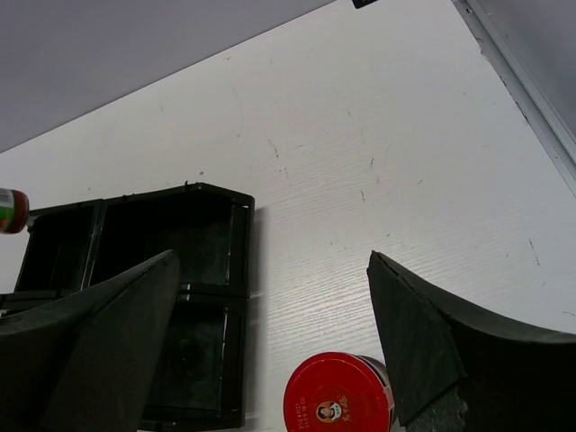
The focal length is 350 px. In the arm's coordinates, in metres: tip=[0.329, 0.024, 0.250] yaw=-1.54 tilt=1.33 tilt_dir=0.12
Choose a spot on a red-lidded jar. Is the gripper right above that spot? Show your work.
Red-lidded jar: pixel (338, 391)
Spot straight below the gripper: (361, 330)
Error right in the image ≈ 0.002 m
Error up in the image ≈ -0.053 m
Image right, in the arm's axes = (cos(yaw), sin(yaw)) = (cos(-1.54), sin(-1.54)) = (0.031, -1.000)
Image up, in the arm's axes = (-sin(yaw), cos(yaw)) = (1.000, 0.031)
Move = error right × image right + error up × image up = 0.002 × (0.031, -1.000) + (-0.053) × (1.000, 0.031) = (-0.053, -0.004) m
Goal = tip + move = (0.329, 0.024) + (-0.053, -0.004) = (0.276, 0.020) m
Distance to move = √((-0.053)² + (-0.004)²) = 0.053 m
Lined up (within 0.02 m)? 0.053 ≥ 0.02, so no
